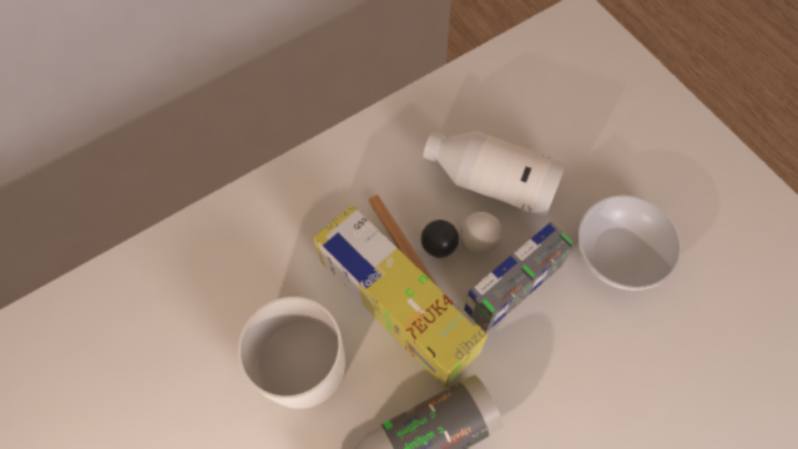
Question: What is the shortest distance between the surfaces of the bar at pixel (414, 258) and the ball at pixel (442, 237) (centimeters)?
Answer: 0.9 cm

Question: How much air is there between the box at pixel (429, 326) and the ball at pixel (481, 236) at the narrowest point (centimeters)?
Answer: 6.6 cm

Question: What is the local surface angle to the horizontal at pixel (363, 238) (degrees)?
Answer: 0°

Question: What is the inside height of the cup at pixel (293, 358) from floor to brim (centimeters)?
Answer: 6.6 cm

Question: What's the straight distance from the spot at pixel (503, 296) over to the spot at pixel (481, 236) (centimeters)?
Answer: 7.5 cm

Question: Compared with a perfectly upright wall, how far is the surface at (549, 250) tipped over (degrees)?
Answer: 90°

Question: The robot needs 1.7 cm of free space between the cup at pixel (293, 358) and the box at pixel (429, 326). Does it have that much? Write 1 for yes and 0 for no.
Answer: 1

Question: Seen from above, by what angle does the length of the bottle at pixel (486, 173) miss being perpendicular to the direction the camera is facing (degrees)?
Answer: 24°

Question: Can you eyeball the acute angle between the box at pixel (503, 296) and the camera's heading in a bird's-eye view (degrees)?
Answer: 52°

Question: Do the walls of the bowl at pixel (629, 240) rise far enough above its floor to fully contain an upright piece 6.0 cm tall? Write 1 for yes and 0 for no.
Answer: 0

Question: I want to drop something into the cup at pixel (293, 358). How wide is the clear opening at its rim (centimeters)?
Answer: 8.6 cm

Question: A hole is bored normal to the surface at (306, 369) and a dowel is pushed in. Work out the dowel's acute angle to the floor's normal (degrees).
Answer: 0°

